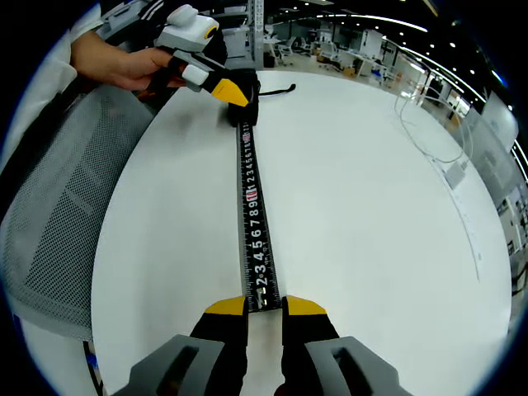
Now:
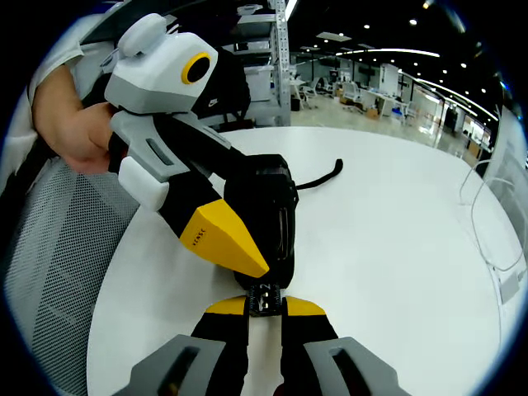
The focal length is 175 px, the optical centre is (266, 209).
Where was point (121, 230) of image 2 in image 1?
[140, 134]
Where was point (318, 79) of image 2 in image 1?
[294, 38]
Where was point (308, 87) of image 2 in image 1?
[284, 45]
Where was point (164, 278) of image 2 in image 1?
[183, 136]
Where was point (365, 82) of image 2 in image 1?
[344, 43]
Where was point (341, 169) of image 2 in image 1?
[295, 89]
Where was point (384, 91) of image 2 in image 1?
[364, 53]
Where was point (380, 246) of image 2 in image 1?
[315, 116]
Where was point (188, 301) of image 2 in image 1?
[200, 139]
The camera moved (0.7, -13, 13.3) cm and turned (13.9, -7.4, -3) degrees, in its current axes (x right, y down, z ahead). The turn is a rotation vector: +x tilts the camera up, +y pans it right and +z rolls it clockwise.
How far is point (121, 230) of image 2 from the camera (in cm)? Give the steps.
In image 1: (140, 134)
Lens distortion: too large to triangulate
Estimated depth: about 20.3 cm
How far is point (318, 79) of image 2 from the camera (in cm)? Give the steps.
In image 1: (294, 38)
Lens distortion: too large to triangulate
Estimated depth: about 391.2 cm
